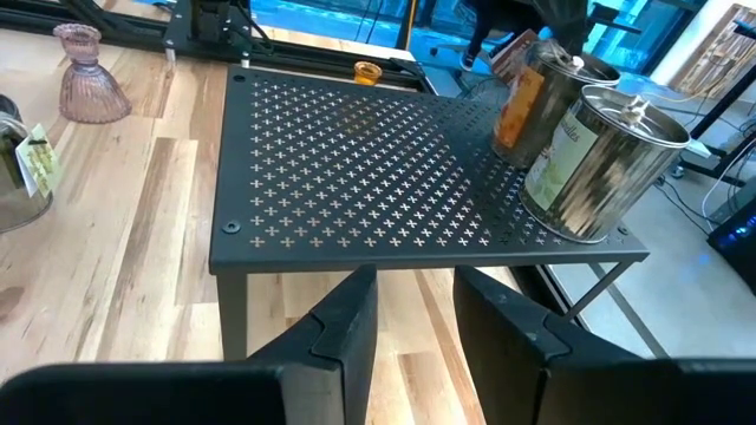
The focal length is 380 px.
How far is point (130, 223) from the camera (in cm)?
35.4
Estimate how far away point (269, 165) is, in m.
0.26
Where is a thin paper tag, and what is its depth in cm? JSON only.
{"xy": [36, 155], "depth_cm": 30.0}
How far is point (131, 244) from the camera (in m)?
0.34
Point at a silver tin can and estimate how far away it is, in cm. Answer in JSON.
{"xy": [607, 155], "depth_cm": 24.3}
